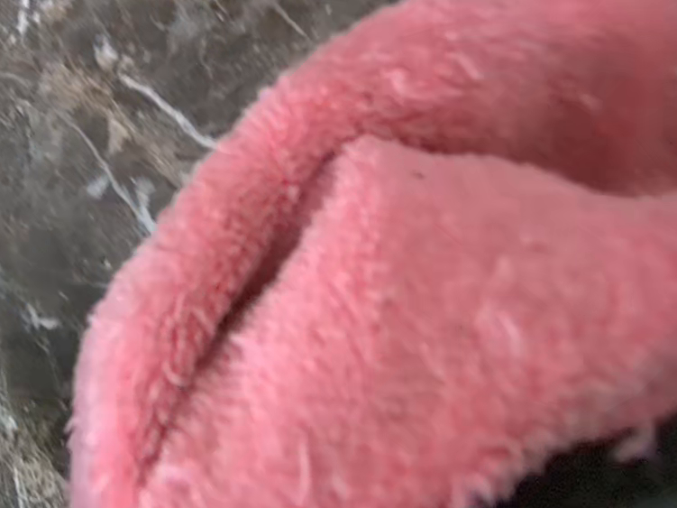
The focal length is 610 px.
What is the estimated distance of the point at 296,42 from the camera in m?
0.207

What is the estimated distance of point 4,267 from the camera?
289 mm

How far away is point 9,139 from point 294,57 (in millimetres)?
172

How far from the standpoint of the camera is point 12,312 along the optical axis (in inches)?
11.30

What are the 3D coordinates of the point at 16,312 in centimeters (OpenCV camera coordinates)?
(-16.2, 2.8, 28.5)

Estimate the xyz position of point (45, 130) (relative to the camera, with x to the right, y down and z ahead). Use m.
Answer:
(-0.143, -0.056, 0.270)

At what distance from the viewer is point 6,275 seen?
28.8 cm

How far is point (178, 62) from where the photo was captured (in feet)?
0.760

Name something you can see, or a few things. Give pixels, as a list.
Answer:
- cloth (442, 303)

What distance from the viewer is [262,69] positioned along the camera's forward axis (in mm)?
214

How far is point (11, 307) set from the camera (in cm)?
28.8

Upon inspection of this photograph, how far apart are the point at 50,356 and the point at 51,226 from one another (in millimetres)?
58

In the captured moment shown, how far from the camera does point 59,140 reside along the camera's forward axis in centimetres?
26.6
